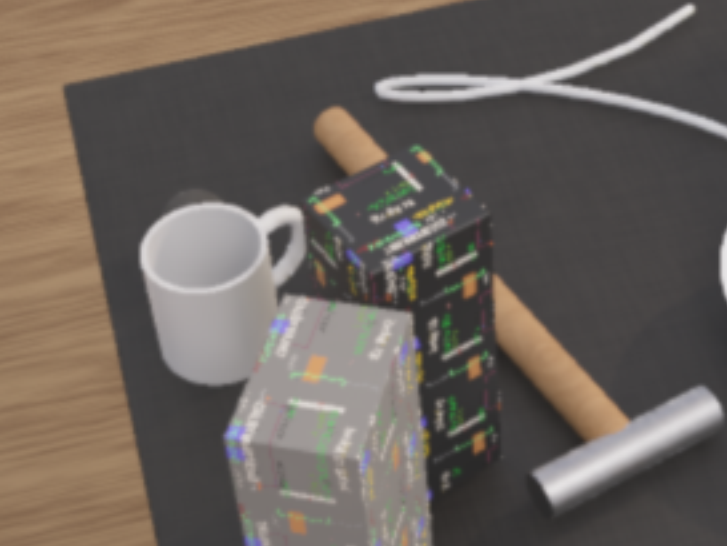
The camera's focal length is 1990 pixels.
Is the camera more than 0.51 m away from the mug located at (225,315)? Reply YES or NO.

YES

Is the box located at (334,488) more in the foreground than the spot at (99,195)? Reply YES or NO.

YES

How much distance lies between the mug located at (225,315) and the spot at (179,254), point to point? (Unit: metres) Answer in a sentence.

The real-world distance between the mug located at (225,315) and the spot at (179,254) is approximately 0.07 m.

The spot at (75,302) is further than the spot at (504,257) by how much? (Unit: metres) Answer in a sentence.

The depth of the spot at (75,302) exceeds that of the spot at (504,257) by 1.03 m.

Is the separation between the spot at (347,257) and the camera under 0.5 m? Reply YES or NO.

NO

